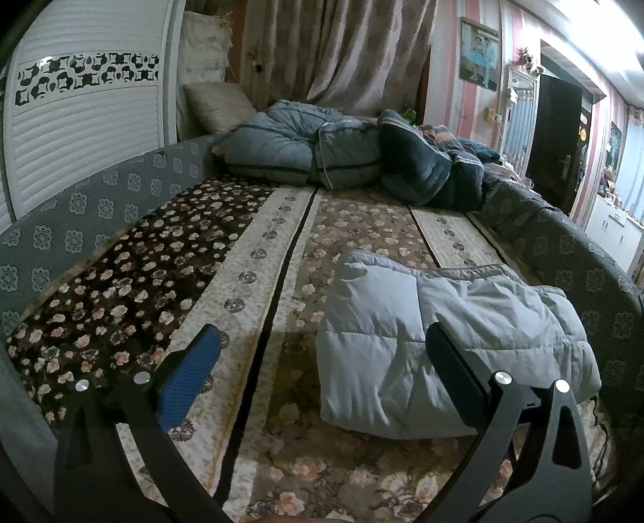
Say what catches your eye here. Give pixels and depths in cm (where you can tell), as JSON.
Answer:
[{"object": "white wardrobe", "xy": [81, 121]}, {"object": "pale blue padded jacket", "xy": [420, 347]}, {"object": "pillow", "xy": [217, 105], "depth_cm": 141.4}, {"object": "floral bed cover", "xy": [250, 290], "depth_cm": 56.9}]

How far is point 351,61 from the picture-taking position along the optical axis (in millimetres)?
1493

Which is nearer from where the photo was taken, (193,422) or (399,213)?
(193,422)

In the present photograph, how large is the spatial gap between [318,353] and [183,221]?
785 millimetres

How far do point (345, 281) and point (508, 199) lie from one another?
96.6 centimetres

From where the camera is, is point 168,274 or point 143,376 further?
point 168,274

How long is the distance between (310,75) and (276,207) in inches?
55.55

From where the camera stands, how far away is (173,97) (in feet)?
3.490

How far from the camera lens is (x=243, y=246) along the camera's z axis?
2.384 ft

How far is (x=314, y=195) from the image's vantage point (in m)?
1.109

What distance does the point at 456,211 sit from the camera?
1.075 meters

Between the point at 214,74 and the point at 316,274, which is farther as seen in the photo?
the point at 214,74

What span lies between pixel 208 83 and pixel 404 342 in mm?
2042

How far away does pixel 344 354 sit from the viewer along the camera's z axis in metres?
0.286

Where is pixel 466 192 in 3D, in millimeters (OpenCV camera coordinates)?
(696, -321, 1012)

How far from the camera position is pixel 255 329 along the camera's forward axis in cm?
47.2

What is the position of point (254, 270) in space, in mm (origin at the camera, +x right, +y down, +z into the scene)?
(-170, 26, 636)

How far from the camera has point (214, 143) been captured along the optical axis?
4.252 ft
